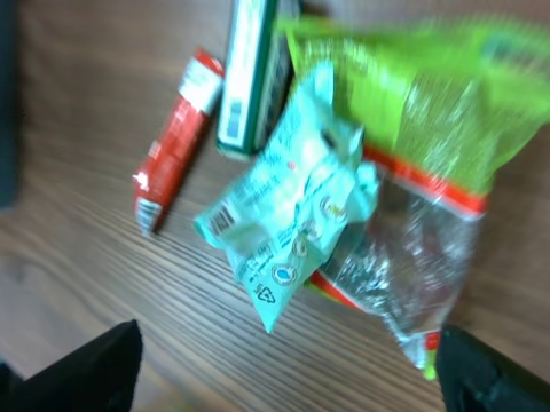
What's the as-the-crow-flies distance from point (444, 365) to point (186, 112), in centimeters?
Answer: Looks like 22.1 centimeters.
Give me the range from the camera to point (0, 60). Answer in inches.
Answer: Estimated at 14.4 inches.
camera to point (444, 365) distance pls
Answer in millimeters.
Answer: Roughly 89 millimeters from the viewpoint.
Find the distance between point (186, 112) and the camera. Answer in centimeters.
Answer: Roughly 25.6 centimeters from the viewpoint.
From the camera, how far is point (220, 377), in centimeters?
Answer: That's 30.1 centimeters.
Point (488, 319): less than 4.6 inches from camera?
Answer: no
